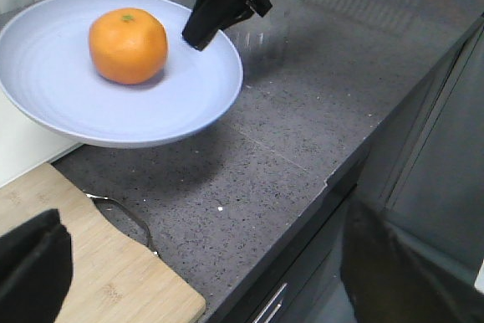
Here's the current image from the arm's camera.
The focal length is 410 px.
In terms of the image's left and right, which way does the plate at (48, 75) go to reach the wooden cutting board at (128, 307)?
Right.

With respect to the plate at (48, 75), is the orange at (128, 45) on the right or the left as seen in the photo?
Right.

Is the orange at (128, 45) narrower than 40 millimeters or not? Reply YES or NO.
NO.

